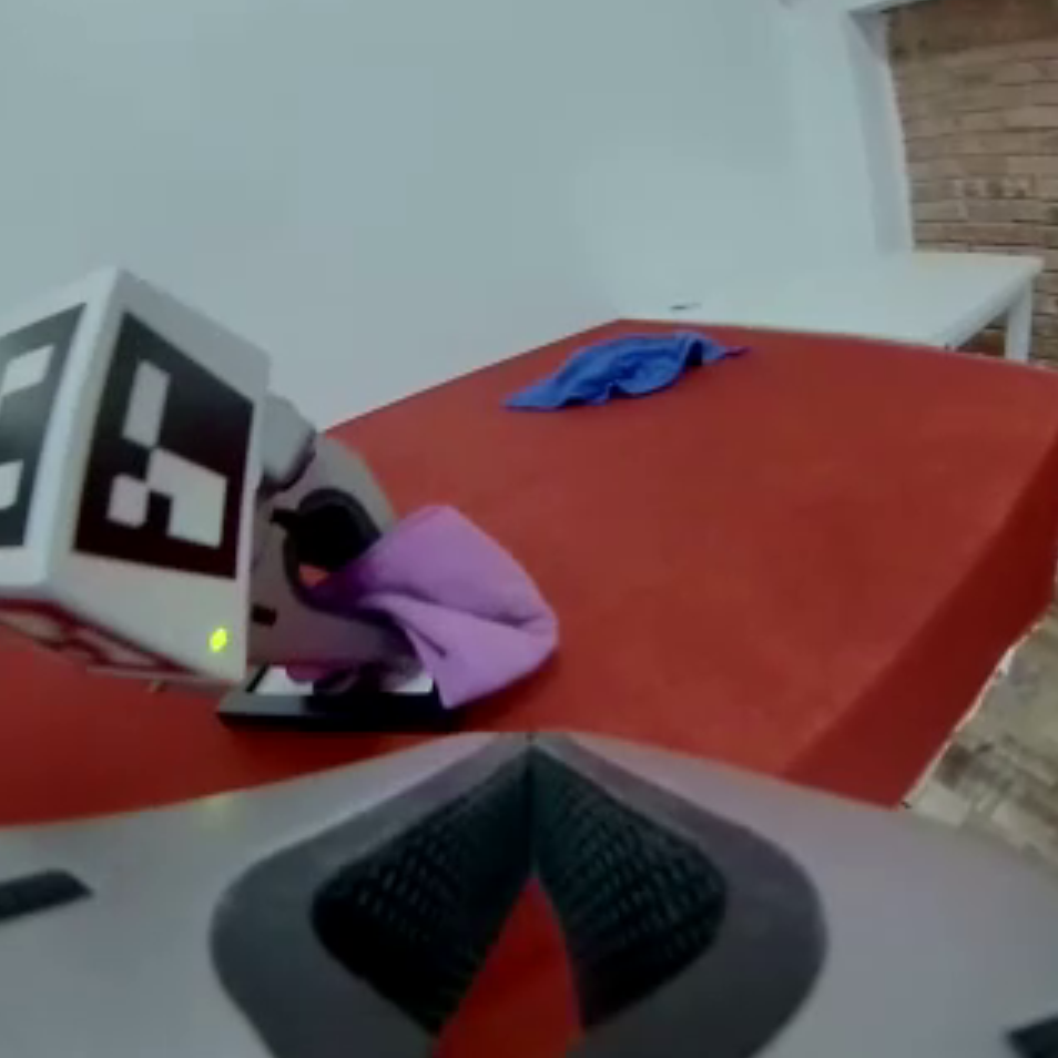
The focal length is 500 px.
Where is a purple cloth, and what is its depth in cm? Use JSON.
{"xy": [480, 627], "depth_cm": 22.4}
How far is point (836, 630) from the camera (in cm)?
22.4
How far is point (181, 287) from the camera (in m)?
0.643
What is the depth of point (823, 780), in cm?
17.9
